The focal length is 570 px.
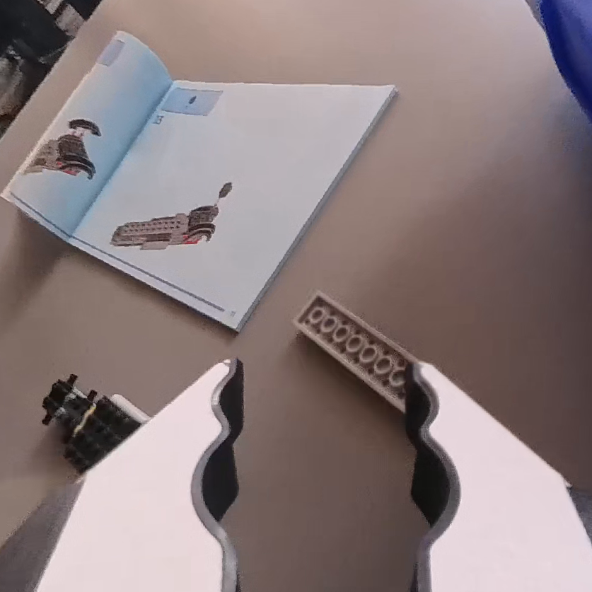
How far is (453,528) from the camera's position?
0.079 m

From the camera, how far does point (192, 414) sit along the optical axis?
10.9 centimetres

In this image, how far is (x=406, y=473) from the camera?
0.162m

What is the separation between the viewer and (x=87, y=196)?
1.278 feet

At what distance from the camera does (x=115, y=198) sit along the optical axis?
380 millimetres

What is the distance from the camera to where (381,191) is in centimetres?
24.0

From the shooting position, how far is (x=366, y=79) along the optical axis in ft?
0.945

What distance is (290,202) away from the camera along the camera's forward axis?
270mm

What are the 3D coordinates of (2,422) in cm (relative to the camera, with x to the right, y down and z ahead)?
(-16.4, 7.6, 32.4)

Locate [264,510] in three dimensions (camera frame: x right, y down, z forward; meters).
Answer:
(-0.010, 0.075, 0.185)

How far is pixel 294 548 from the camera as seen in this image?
0.557 ft
